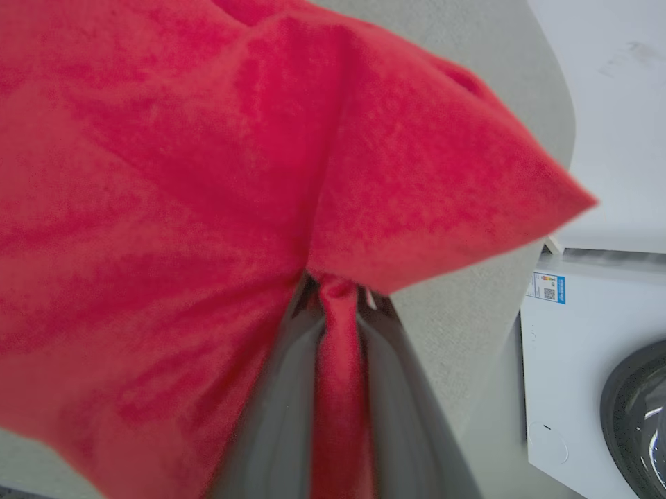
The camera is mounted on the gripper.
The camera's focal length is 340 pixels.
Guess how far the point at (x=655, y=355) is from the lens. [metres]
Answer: 0.695 metres.
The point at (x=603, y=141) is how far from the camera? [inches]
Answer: 22.3 inches.
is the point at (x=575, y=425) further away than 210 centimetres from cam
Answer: Nope.
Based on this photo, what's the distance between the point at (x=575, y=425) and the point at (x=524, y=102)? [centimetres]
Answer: 101.0 centimetres.
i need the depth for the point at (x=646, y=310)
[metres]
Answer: 0.703 metres.
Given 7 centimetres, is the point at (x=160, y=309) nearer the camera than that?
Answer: Nope.
